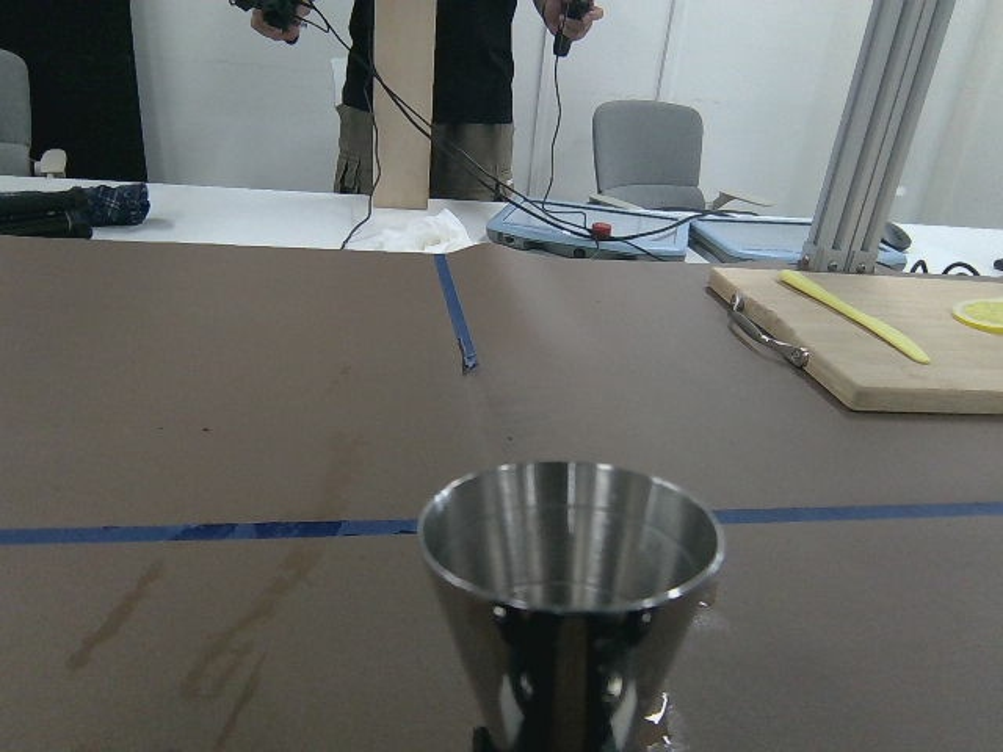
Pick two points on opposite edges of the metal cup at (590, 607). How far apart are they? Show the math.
True size ~ 5.7 cm
Edges: (442, 607), (696, 607)
Size in pixels = 696 - 442 = 254 px
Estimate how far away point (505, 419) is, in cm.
40.8
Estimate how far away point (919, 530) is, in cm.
34.6
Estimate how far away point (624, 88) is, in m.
2.507
